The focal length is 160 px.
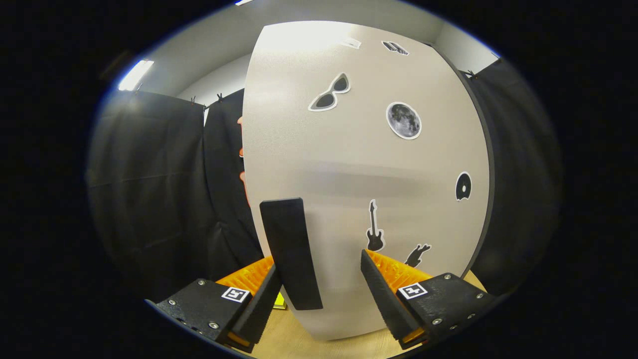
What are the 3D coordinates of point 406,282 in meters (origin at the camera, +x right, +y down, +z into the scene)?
(0.056, 0.074, 0.080)

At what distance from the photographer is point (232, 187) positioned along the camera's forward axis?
0.815 meters

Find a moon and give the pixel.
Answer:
[403,119]

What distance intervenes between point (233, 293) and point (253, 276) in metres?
0.035

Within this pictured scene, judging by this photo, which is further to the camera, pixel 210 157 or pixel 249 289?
pixel 210 157

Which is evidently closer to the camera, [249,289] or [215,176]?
[249,289]

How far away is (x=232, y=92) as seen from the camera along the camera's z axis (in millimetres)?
878

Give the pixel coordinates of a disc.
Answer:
(463, 186)

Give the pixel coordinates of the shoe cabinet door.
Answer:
(359, 169)

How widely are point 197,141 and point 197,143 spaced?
2.1 cm

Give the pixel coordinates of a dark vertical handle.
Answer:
(292, 252)

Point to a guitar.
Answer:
(374, 227)

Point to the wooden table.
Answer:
(294, 342)

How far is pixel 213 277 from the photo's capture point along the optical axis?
2.152ft

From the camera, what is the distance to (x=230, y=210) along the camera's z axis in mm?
818

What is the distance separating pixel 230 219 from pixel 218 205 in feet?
0.385

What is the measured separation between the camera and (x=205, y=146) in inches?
32.72

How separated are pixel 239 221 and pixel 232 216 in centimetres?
5.6

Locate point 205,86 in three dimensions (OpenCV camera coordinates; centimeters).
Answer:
(-108.7, -106.2, 91.5)

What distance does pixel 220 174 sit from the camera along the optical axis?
82.3cm

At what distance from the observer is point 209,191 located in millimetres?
808

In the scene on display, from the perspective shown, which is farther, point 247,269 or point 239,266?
point 239,266

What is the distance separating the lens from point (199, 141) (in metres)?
0.811
